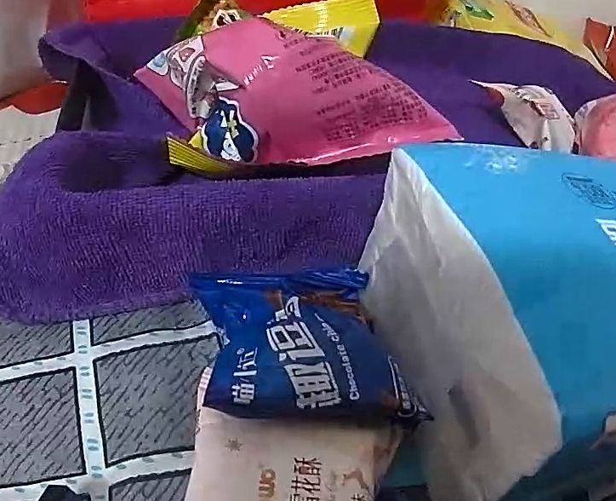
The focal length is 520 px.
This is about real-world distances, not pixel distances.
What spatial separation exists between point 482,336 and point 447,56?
28.6 centimetres

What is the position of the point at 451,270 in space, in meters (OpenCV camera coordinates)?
(0.032, 0.004, 0.113)

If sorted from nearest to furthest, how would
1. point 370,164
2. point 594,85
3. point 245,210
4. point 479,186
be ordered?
1. point 479,186
2. point 245,210
3. point 370,164
4. point 594,85

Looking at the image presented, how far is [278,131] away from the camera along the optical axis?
17.0 cm

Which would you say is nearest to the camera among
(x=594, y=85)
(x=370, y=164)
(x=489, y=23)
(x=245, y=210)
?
(x=245, y=210)

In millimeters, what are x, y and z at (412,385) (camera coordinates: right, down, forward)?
(27, 34, 130)

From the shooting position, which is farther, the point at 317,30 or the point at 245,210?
the point at 317,30

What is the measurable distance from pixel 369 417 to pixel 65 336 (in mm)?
90

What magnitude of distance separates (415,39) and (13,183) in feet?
0.909

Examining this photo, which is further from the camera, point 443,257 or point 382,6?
point 382,6

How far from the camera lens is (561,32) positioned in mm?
415

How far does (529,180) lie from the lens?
122 mm

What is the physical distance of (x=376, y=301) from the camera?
15.1 centimetres

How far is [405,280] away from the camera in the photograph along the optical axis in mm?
134

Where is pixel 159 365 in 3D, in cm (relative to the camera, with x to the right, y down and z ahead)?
(-4.0, 3.1, 13.5)

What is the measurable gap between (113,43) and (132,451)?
0.236 metres

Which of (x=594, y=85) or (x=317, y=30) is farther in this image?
(x=594, y=85)

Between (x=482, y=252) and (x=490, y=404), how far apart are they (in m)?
0.030

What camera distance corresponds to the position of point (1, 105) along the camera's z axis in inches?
10.56

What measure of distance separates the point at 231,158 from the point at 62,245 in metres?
0.069

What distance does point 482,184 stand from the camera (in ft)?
0.388

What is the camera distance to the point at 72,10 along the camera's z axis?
1.010 feet

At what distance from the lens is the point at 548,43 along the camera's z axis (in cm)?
38.1
